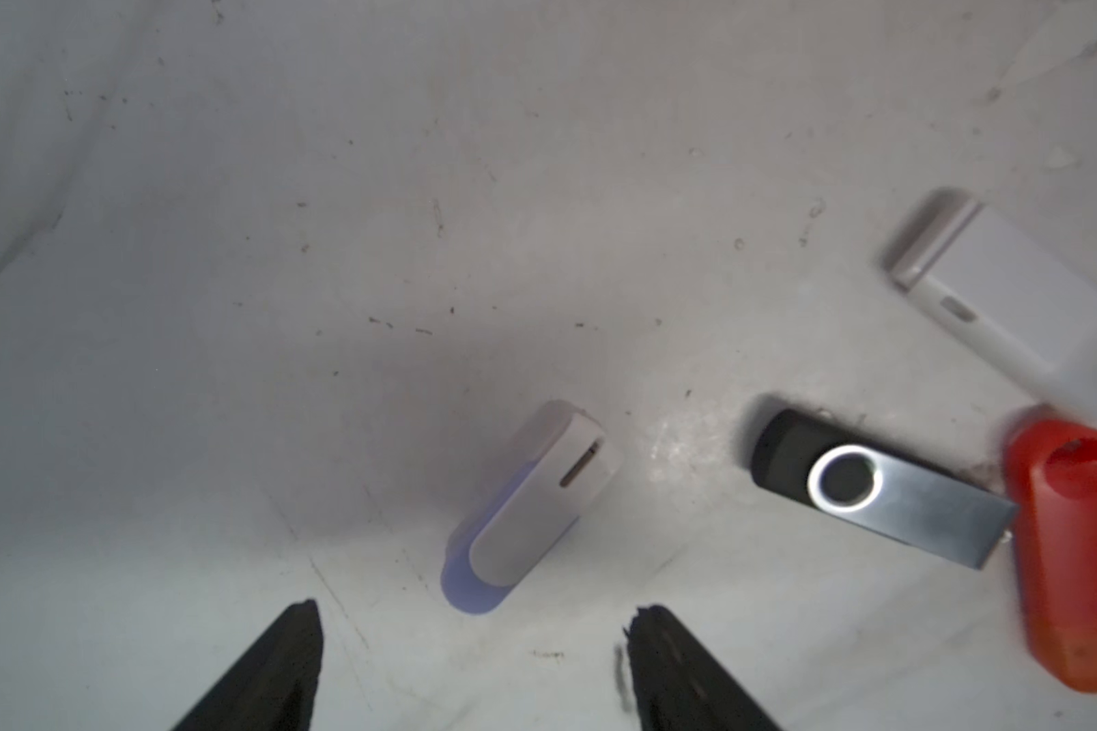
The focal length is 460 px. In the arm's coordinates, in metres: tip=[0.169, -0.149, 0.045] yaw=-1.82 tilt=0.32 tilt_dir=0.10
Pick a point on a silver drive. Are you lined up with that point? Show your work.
Silver drive: at (922, 508)
Going straight down, the gripper lands at: (497, 545)
Error right in the image ≈ 0.097 m
Error up in the image ≈ 0.019 m
Image right, in the arm's axes = (cos(yaw), sin(yaw)) = (cos(-1.82), sin(-1.82)) = (-0.247, -0.969)
Image up, in the arm's axes = (-sin(yaw), cos(yaw)) = (0.969, -0.247)
Move = error right × image right + error up × image up = 0.097 × (-0.247, -0.969) + 0.019 × (0.969, -0.247) = (-0.006, -0.099) m
Goal = tip + move = (0.169, -0.149) + (-0.006, -0.099) = (0.163, -0.248) m
Distance to move = √((-0.006)² + (-0.099)²) = 0.099 m
Lined up (within 0.02 m)? 0.099 ≥ 0.02, so no
